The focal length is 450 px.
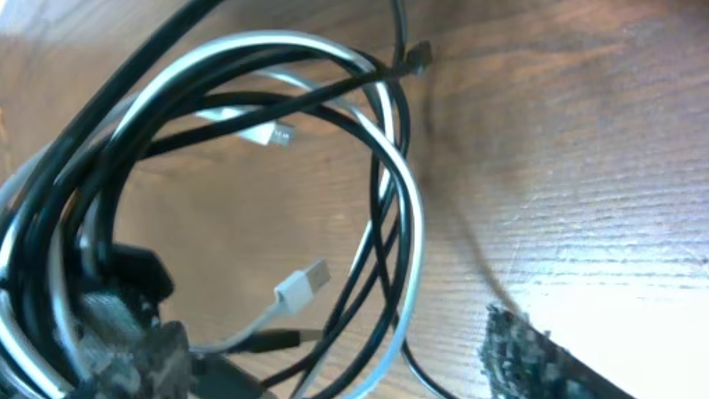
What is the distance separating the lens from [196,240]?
1.326 ft

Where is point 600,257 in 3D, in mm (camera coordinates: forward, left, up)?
(195, -102, -24)

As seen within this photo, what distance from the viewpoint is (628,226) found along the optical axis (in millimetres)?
187

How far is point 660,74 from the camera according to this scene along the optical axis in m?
0.173

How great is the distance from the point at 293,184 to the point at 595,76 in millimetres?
189

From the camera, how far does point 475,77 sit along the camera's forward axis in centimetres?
21.7

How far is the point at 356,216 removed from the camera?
0.909 feet

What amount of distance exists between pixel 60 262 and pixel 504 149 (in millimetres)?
181

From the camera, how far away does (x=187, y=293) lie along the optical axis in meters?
0.429

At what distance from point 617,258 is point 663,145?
0.048 m

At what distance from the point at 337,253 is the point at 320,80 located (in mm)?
108

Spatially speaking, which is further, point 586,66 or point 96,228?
point 586,66

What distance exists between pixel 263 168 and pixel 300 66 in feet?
0.299

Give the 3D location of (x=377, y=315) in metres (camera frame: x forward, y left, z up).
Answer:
(0.278, -0.014, -0.071)

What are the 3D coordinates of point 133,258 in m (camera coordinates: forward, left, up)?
(0.118, 0.059, -0.016)

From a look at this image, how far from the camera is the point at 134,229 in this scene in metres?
0.486

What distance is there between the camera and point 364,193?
0.886ft

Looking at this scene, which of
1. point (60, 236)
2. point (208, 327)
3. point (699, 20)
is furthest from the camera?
point (208, 327)

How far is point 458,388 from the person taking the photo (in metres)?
0.249

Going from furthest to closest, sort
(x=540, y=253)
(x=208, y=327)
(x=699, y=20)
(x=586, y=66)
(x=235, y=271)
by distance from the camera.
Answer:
(x=208, y=327), (x=235, y=271), (x=540, y=253), (x=586, y=66), (x=699, y=20)

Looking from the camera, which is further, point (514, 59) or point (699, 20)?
point (514, 59)

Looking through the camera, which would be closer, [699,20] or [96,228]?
[96,228]

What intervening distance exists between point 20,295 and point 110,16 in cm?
44.1
